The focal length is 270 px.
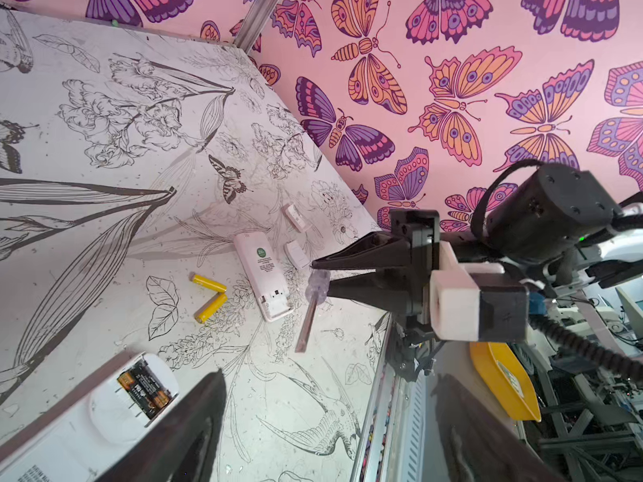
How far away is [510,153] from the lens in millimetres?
637

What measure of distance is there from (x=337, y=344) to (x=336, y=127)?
1.854 ft

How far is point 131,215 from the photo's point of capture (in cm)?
32.9

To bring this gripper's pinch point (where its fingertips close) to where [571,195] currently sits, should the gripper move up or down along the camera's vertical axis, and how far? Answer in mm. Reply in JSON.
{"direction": "up", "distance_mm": 80}

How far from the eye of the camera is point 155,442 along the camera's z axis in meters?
0.07

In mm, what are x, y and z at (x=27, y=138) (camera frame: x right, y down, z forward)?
(-312, -102, 294)

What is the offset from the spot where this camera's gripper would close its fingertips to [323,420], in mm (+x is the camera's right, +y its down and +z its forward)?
(1, 180, 280)

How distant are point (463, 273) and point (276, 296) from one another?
0.943 feet

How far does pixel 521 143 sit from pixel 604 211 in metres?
0.54

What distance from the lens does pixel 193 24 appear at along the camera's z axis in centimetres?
60.5

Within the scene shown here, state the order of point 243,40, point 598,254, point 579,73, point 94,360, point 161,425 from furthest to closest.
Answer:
point 243,40 > point 579,73 > point 598,254 > point 94,360 > point 161,425

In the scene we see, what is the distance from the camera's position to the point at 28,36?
347 mm

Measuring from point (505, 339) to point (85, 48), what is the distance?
594 mm

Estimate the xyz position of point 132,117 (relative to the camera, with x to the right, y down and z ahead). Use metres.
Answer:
(-0.271, -0.166, 0.394)

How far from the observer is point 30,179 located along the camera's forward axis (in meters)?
0.28

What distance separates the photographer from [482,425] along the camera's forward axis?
2.66 inches

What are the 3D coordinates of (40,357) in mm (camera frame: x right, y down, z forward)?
(-230, 89, 230)

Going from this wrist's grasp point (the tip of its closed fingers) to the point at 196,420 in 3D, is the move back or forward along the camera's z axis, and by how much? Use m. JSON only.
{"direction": "back", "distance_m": 0.018}

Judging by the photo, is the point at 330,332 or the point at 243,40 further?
the point at 243,40

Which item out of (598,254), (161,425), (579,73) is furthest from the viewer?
(579,73)

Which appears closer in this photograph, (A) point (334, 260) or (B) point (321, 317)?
(A) point (334, 260)

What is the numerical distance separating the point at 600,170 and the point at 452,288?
725 mm

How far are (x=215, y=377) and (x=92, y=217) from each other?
30.5 centimetres

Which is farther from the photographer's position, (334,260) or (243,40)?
(243,40)

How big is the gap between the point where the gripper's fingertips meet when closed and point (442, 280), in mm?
99

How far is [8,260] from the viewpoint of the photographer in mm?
243

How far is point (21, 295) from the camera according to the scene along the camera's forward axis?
238 mm
